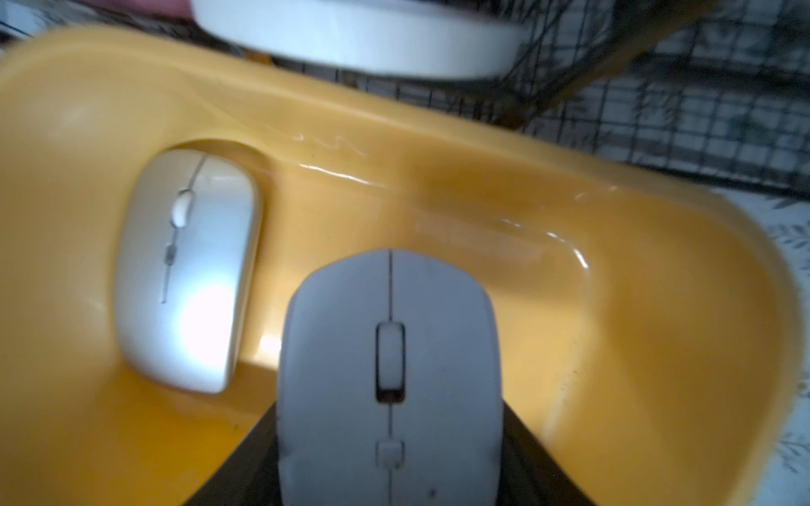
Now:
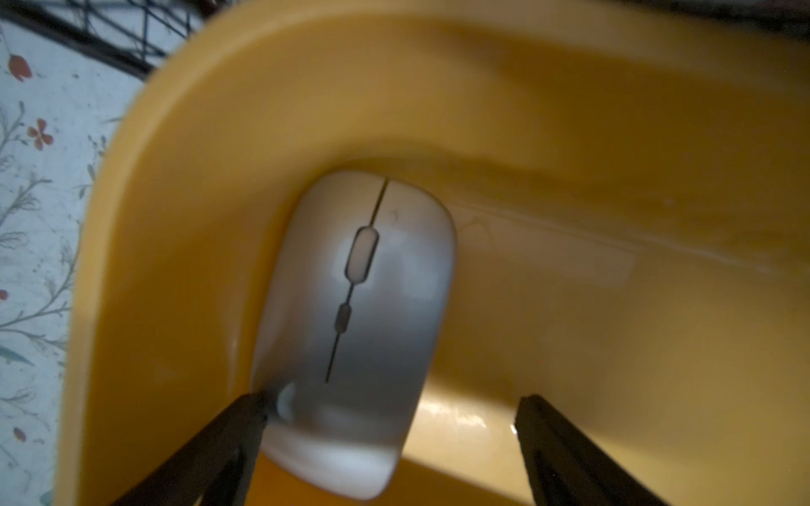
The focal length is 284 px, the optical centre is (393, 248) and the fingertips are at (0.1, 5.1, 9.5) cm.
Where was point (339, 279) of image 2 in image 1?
[167, 227]
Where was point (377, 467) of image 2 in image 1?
[216, 365]
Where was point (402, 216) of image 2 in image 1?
[213, 180]
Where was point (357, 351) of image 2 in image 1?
[183, 277]
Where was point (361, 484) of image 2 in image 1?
[208, 380]
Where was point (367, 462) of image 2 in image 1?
[207, 361]
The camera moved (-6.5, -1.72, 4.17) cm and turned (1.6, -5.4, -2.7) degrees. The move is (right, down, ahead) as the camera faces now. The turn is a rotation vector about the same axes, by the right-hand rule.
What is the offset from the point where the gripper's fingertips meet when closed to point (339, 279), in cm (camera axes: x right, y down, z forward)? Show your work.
In image 1: (167, 227)
Lens distortion: small
Corrected for the turn = (167, 227) rotated by (-1.6, 5.4, 2.7) degrees = (209, 227)
Disparity in x = 209 - 339 = -130 px
Pixels from centre = 209 - 393 = -184 px
Depth = (focal length * move right - pixels from centre * move ahead) / disparity = (284 * (-6.5) - (-184) * 4.17) / (-130) = (-1846 - (-767.28)) / (-130) = -1078.72 / (-130) = 8.3 cm
Right of the camera = (x - centre x) * depth / focal length = (339 - 393) * 8.3 / 284 = -1.6 cm
Down from the camera = (y - centre y) * depth / focal length = (279 - 248) * 8.3 / 284 = 0.9 cm
Offset = (right, down, depth) - fingertips = (-1.6, 0.9, 8.3) - (0.1, 5.1, 9.5) = (-1.7, -4.2, -1.2) cm
Would the fingertips close on that exact spot? no
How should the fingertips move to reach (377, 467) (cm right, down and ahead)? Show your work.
In image 1: (216, 365)
Lens distortion: small
Corrected for the turn = (216, 365) rotated by (-1.6, 5.4, 2.7) degrees = (244, 360)
Disparity in x = 244 - 377 = -133 px
Pixels from centre = 244 - 393 = -149 px
Depth = (focal length * move right - pixels from centre * move ahead) / disparity = (284 * (-6.5) - (-149) * 4.17) / (-133) = (-1846 - (-621.33)) / (-133) = -1224.67 / (-133) = 9.2 cm
Right of the camera ~ -0.5 cm
Down from the camera ~ 6.7 cm
Offset = (right, down, depth) - fingertips = (-0.5, 6.7, 9.2) - (0.1, 5.1, 9.5) = (-0.6, 1.6, -0.3) cm
Would the fingertips close on that exact spot? maybe
